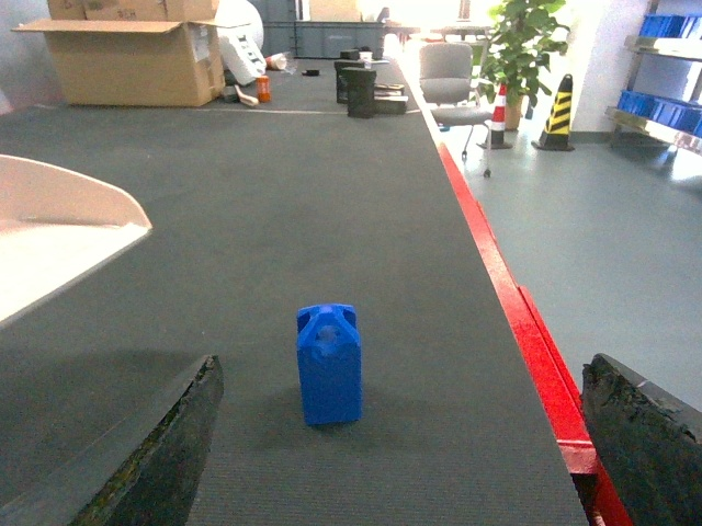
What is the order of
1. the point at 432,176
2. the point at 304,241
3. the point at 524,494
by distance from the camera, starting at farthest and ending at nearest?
the point at 432,176
the point at 304,241
the point at 524,494

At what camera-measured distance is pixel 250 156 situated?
38.71 inches

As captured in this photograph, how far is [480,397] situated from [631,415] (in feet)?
1.00

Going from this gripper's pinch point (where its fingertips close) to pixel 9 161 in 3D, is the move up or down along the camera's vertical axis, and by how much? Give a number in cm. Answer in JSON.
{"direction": "up", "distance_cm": 11.0}

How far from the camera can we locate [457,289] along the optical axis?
51.8cm

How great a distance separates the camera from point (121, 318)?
0.46 meters

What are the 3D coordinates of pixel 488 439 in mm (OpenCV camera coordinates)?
(99, 128, 333)

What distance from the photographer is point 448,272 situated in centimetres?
55.5

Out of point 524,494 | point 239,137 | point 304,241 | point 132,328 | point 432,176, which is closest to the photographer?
point 524,494

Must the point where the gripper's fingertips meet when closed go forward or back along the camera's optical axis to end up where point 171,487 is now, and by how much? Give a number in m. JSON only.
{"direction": "back", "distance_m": 0.024}

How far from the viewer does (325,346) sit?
30.8 centimetres

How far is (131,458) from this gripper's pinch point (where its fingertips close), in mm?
56

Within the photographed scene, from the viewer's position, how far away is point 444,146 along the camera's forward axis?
104.1 centimetres

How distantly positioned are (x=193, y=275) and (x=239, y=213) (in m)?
0.20

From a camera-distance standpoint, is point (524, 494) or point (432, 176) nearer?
point (524, 494)

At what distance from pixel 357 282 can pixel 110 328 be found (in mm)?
270

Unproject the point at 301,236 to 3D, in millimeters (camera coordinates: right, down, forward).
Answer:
(-84, -53, 642)

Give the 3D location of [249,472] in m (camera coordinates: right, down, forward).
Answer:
(-0.077, 0.142, 0.308)

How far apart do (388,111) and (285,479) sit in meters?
1.23

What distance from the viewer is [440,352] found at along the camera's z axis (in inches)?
16.48

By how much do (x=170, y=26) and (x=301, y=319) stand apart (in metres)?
1.27

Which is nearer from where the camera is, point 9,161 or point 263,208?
point 9,161

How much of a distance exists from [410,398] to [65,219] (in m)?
0.32

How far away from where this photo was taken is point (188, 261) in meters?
0.57

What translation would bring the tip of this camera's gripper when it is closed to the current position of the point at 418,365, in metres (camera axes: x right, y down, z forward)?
(0.046, 0.063, 0.302)

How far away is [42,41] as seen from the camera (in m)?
1.49
